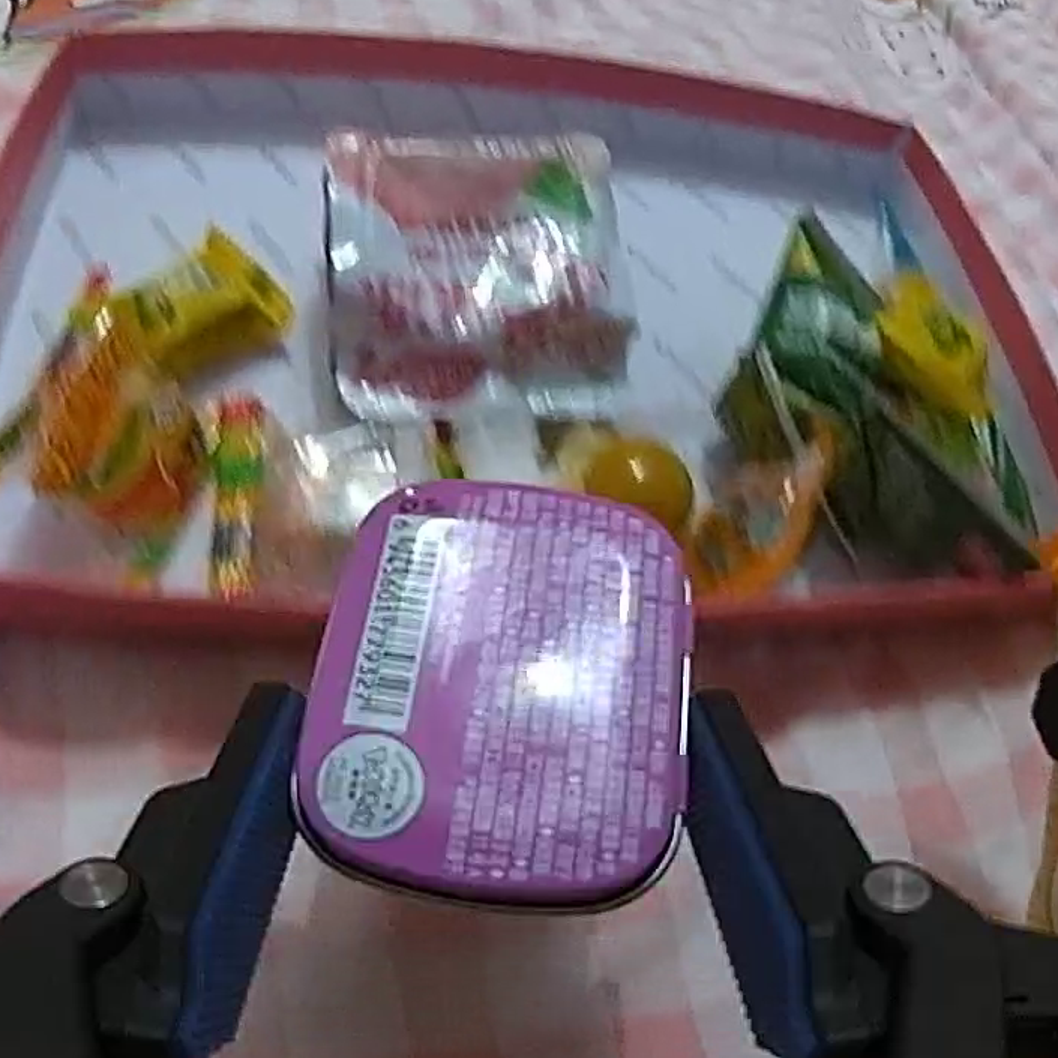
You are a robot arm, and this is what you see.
The purple tin: how wide? 47 millimetres
I'm trying to tell which is farther from the camera, the purple tin or the red-and-silver packet. the red-and-silver packet
Using depth, how far is the red-and-silver packet at pixel (473, 273) from the purple tin at pixel (503, 694)? 116 millimetres
